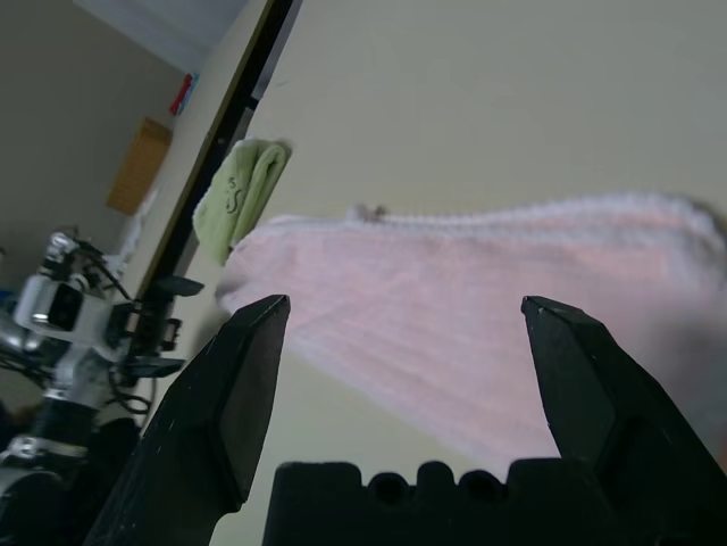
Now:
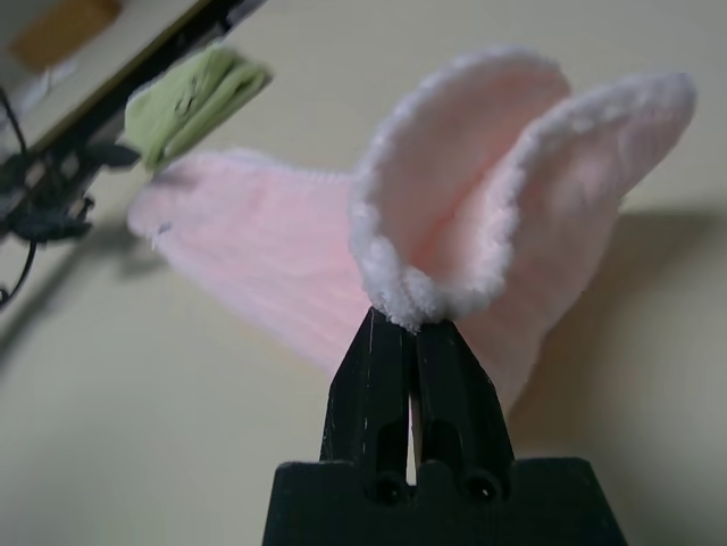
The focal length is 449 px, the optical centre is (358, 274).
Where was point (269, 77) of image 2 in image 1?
[290, 150]
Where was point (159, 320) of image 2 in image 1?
hidden
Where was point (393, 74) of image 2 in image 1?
[379, 107]
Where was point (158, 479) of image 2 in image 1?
hidden
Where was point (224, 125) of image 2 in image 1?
[268, 205]
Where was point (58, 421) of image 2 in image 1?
hidden
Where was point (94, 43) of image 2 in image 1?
[162, 171]
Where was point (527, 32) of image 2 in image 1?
[475, 20]
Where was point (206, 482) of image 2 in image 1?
hidden
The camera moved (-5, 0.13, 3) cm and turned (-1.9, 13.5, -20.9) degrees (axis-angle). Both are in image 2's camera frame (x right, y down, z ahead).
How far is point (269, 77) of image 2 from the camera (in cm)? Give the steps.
In image 1: (290, 150)
Lens distortion: small
Without the rotation = (290, 150) rotated by (1.9, -13.5, 20.9) degrees = (233, 90)
Disparity in x = 233 - 269 = -36 px
Pixels from centre = 233 - 358 = -125 px
Depth = (focal length * move right - pixels from centre * move ahead) / disparity = (449 * (-5) - (-125) * 3) / (-36) = (-2245 - (-375)) / (-36) = -1870 / (-36) = 51.9 cm
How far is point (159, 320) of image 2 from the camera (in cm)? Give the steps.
In image 1: hidden, so can't triangulate
Depth ~ 32.7 cm
